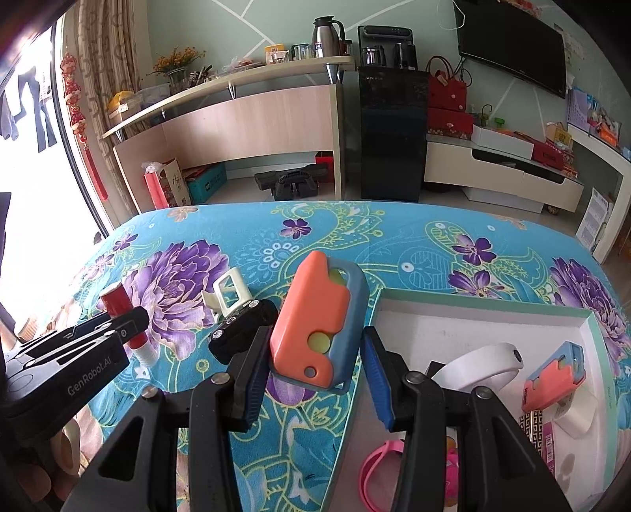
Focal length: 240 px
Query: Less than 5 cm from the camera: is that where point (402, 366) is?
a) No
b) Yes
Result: a) No
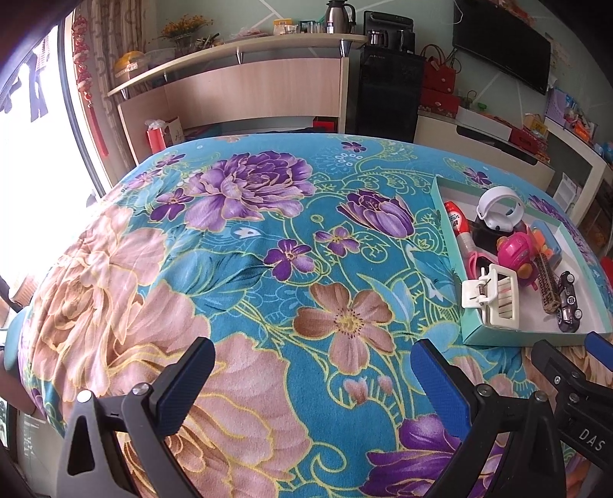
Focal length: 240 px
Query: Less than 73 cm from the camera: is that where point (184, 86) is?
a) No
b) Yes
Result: a) No
